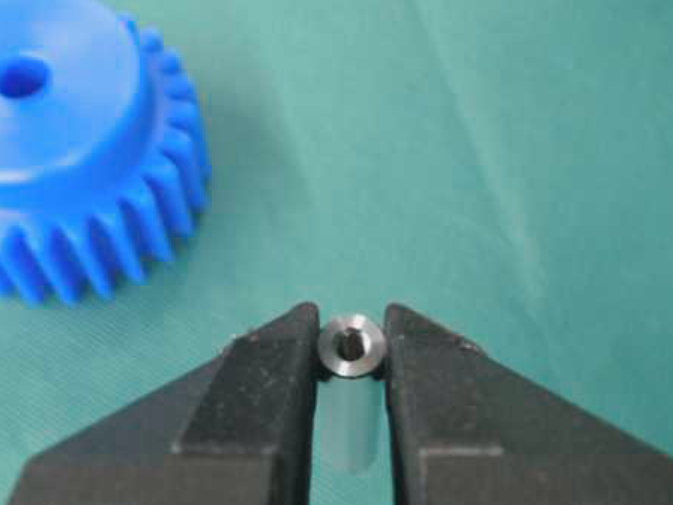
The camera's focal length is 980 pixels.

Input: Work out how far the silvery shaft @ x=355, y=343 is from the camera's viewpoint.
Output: 5.6 inches
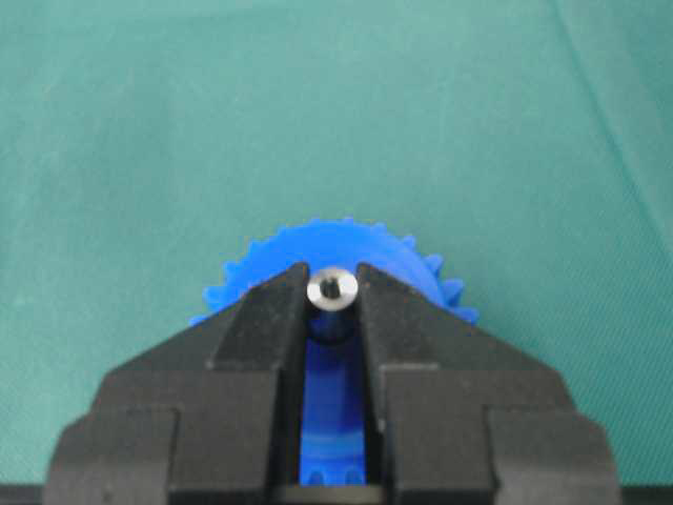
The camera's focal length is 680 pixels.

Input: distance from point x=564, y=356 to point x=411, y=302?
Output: 3.9 inches
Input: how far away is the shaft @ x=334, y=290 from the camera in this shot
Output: 5.5 inches
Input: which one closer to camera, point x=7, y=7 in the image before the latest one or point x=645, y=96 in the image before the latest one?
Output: point x=7, y=7 in the image before the latest one
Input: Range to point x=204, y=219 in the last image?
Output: 9.3 inches
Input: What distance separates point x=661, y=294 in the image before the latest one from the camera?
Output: 10.1 inches
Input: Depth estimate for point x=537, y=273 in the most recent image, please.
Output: 8.7 inches
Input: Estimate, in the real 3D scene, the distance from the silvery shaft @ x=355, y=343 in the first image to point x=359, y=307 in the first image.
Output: 4.5 inches
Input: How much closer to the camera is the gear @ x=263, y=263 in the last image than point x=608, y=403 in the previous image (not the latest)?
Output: 2.6 inches
